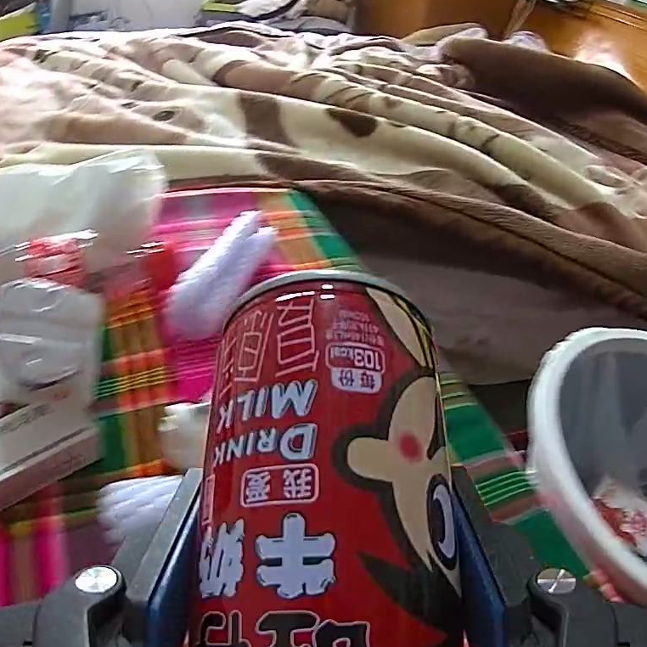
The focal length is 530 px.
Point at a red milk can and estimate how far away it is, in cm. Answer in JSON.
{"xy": [323, 509], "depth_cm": 8.0}
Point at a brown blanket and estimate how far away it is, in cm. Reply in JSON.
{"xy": [417, 142], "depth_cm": 68.5}
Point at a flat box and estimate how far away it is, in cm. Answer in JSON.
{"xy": [1, 475], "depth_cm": 19.3}
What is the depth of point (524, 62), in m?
1.01
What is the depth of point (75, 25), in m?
1.90
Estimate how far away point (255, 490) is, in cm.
8.5
